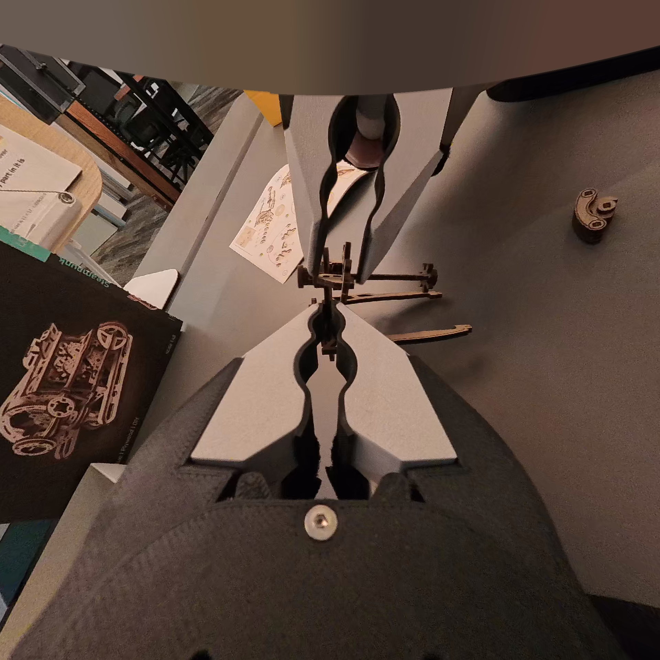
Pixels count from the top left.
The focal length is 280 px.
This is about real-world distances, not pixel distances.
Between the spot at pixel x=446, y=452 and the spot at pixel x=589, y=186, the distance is twenty-one centimetres.
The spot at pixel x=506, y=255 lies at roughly eighteen centimetres from the camera.
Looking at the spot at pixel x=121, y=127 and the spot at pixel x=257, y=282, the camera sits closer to the spot at pixel x=257, y=282.
